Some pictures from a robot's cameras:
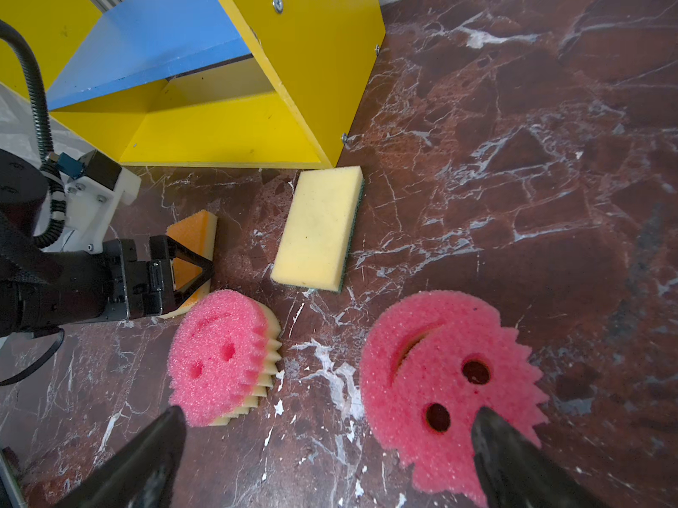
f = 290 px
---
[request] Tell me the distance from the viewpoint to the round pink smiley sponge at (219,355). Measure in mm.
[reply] 237
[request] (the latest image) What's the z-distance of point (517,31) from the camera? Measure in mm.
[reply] 293
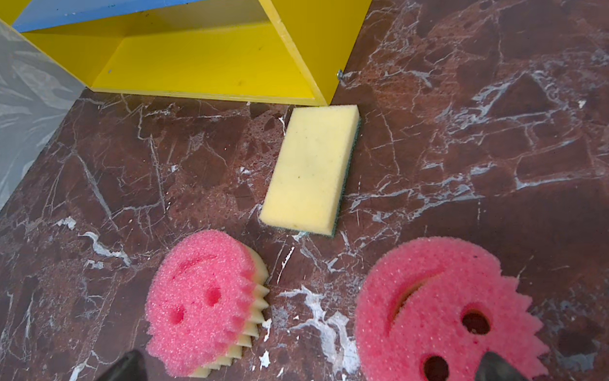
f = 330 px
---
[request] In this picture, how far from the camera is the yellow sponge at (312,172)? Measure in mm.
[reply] 293
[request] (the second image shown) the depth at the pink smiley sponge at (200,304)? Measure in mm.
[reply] 264
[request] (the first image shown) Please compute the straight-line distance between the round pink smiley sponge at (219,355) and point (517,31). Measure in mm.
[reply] 402
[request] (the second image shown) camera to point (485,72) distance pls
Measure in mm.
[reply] 283
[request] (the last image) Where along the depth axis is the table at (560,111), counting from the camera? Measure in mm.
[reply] 243
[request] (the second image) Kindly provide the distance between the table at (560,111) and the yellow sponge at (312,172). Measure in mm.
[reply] 196
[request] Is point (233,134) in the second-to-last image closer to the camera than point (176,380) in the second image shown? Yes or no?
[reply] No.
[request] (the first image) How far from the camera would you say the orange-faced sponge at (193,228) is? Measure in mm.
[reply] 346
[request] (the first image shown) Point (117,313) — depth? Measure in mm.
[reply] 238
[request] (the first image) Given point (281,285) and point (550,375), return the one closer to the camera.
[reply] point (550,375)
